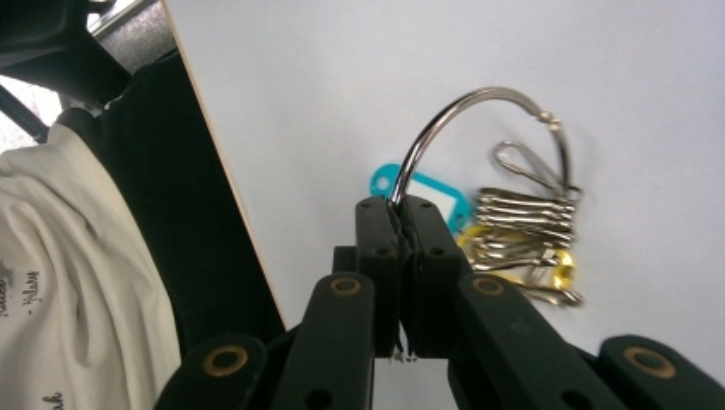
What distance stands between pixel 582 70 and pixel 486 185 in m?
0.063

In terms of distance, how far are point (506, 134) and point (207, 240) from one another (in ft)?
0.748

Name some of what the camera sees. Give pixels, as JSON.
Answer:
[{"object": "large metal key ring", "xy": [477, 120]}]

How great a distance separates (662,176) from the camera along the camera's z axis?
0.147 meters

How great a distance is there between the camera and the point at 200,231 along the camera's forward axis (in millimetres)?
288

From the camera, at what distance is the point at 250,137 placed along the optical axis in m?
0.202

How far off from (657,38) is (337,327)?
0.178 meters

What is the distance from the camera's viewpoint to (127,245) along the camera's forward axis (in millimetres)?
304

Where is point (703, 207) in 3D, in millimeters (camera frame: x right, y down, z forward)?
(131, 1, 142)

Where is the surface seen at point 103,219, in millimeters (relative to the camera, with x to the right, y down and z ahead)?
(-213, 12, 304)

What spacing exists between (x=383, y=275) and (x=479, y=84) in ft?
0.409

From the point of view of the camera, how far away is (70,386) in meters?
0.257

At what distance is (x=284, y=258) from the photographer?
0.191 meters

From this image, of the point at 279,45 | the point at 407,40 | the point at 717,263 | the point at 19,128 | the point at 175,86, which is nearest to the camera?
the point at 717,263

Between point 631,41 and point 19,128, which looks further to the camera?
point 19,128

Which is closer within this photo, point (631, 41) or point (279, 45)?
point (631, 41)

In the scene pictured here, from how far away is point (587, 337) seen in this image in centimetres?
15.0

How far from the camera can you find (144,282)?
301mm
